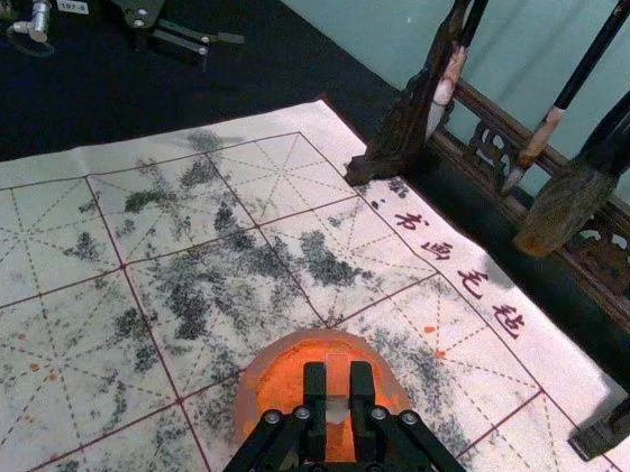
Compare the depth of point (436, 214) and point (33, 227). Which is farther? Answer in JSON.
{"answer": "point (436, 214)"}
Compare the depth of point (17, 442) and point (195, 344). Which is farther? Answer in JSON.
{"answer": "point (195, 344)"}
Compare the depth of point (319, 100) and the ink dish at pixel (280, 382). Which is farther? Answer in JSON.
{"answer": "point (319, 100)"}
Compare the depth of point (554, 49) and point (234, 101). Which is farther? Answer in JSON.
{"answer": "point (234, 101)"}
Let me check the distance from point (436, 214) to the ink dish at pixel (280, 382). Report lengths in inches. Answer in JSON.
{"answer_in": 8.3}
